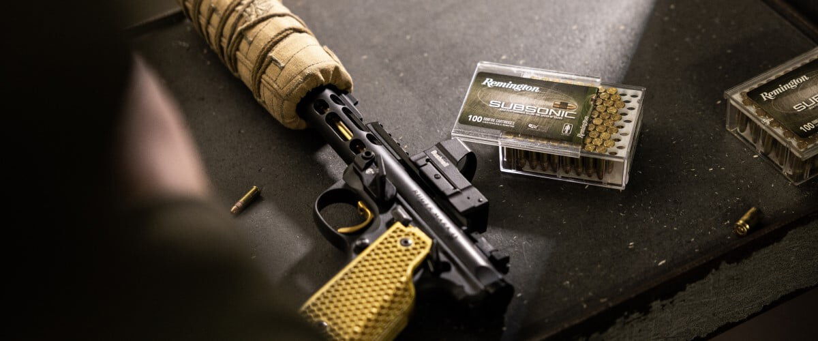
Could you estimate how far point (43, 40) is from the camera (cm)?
The camera is 53.7cm from point (43, 40).
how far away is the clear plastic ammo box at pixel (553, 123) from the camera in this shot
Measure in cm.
The clear plastic ammo box at pixel (553, 123) sits about 69.2cm away.
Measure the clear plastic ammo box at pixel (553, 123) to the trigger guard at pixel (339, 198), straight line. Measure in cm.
Looks like 14.5cm.
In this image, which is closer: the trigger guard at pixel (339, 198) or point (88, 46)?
point (88, 46)
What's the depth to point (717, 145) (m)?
Around 0.720m.
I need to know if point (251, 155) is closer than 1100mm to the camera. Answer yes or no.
yes
